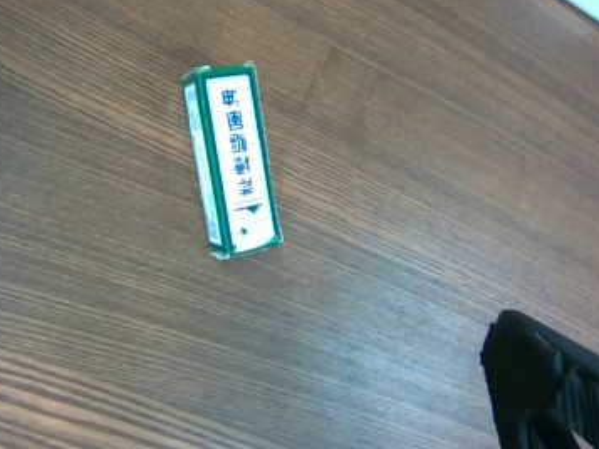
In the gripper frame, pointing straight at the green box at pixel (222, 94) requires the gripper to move down.
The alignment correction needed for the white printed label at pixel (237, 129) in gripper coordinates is 1.0cm to the right and 3.9cm down.
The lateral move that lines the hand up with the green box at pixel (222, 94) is 0.2cm to the right.
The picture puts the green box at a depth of 27.1cm.
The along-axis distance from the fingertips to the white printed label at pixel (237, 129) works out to 17.8cm.
